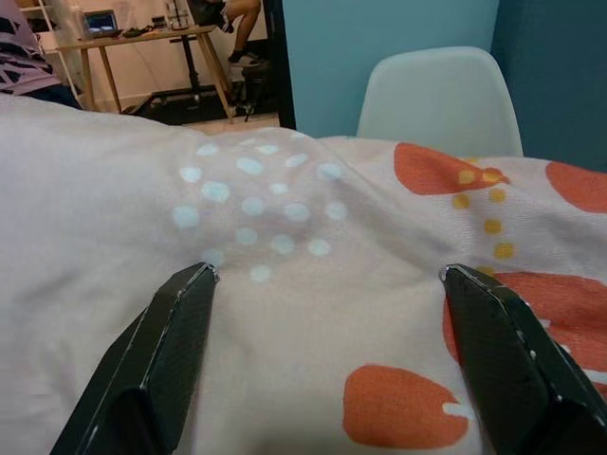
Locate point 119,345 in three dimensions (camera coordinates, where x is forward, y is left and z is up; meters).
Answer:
(0.076, 0.036, -0.023)

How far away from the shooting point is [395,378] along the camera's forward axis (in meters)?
0.10

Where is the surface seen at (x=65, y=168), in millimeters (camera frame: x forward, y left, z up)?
(114, 70, 17)

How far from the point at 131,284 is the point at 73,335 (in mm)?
19

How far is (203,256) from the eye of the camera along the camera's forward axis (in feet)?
0.37

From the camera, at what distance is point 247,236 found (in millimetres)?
114

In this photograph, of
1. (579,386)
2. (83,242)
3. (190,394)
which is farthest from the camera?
(83,242)

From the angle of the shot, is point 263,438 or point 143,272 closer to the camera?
point 263,438

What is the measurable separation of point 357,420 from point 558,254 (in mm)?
73

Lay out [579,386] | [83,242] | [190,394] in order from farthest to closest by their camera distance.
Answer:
[83,242], [190,394], [579,386]

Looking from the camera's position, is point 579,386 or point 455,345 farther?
point 455,345

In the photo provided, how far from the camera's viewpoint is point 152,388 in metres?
0.07

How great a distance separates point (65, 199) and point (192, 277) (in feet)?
0.16

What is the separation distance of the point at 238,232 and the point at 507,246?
0.257ft

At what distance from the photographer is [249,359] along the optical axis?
0.328ft

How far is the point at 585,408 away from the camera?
2.54 inches

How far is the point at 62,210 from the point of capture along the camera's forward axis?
0.366 ft

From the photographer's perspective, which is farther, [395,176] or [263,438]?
[395,176]

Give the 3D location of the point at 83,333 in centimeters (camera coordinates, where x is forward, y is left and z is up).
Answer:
(10.5, 6.0, -2.9)

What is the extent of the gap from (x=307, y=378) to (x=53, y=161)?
0.10 metres

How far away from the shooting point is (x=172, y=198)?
4.42 inches

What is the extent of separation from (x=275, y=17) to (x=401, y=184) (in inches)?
26.15

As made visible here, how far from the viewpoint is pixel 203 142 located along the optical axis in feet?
0.42
